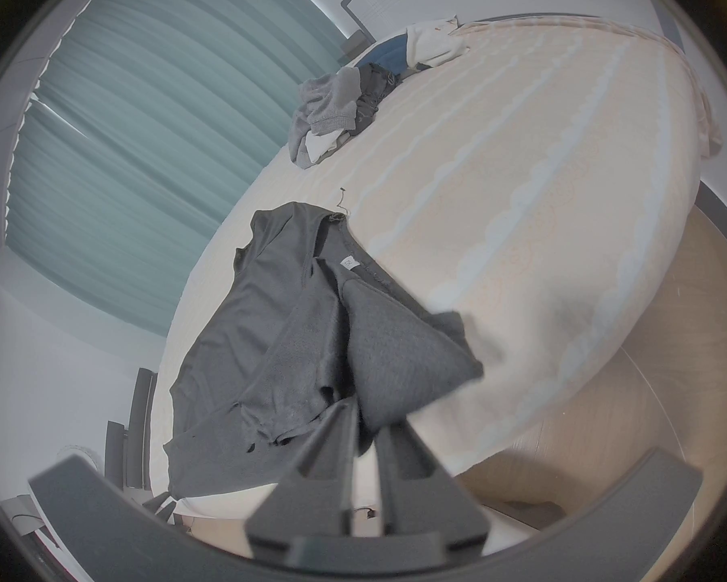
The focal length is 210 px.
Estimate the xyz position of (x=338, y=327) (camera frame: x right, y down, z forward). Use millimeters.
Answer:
(-15, 23, 127)

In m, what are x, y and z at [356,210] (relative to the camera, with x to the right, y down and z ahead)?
(-0.008, -0.088, 0.222)

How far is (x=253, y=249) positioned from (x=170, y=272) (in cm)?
192.2

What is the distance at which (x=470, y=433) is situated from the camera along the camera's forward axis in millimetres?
83

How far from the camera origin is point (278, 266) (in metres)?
0.268

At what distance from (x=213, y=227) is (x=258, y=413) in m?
1.813

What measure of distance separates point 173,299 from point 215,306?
6.594 ft

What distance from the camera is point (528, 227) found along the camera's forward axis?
10.2 centimetres

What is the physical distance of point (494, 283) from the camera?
0.105 metres

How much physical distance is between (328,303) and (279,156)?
3.561ft

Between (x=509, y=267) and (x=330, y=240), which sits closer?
(x=509, y=267)

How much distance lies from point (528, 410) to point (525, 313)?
0.154 feet

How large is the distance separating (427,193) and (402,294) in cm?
9.5

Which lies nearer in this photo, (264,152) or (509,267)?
(509,267)

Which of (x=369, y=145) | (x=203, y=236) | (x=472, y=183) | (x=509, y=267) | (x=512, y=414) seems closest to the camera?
(x=512, y=414)

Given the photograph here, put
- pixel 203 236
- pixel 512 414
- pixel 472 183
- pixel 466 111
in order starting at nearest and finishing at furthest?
pixel 512 414
pixel 472 183
pixel 466 111
pixel 203 236

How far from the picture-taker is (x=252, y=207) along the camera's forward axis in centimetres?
63.7

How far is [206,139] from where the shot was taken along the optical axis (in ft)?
3.329

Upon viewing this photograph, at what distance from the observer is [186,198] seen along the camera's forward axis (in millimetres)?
1202

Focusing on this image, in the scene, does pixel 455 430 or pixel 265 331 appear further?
pixel 265 331

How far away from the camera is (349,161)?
301 mm

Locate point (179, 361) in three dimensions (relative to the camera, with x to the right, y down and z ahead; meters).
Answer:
(-0.556, 0.213, 0.485)

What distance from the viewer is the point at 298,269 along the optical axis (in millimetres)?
230
